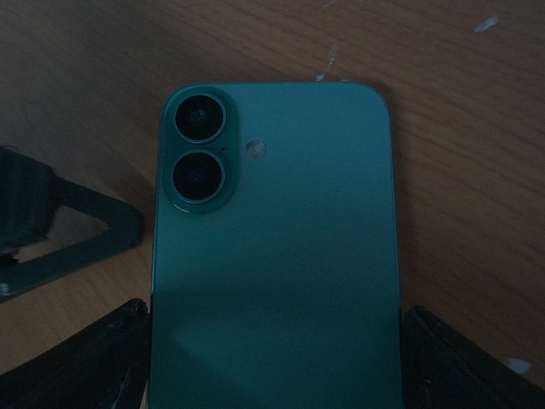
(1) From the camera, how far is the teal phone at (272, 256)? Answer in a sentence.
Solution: The range from the camera to the teal phone at (272, 256) is 9.4 cm.
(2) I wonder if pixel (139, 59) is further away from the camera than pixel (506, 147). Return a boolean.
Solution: True
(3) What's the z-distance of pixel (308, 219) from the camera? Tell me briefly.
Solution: The camera is separated from pixel (308, 219) by 9.6 cm.
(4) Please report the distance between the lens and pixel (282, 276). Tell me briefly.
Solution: The camera sees pixel (282, 276) at a depth of 9.3 cm.
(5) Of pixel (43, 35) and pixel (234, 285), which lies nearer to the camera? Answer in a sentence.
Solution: Of pixel (43, 35) and pixel (234, 285), nearest the camera position is pixel (234, 285).
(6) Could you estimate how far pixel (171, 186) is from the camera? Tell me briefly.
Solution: The camera is separated from pixel (171, 186) by 9.7 cm.
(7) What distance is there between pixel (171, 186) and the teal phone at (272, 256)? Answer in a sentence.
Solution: From pixel (171, 186) to the teal phone at (272, 256) it is 3.5 cm.
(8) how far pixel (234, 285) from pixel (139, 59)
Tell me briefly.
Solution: Straight-line distance, pixel (234, 285) to pixel (139, 59): 13.4 cm.
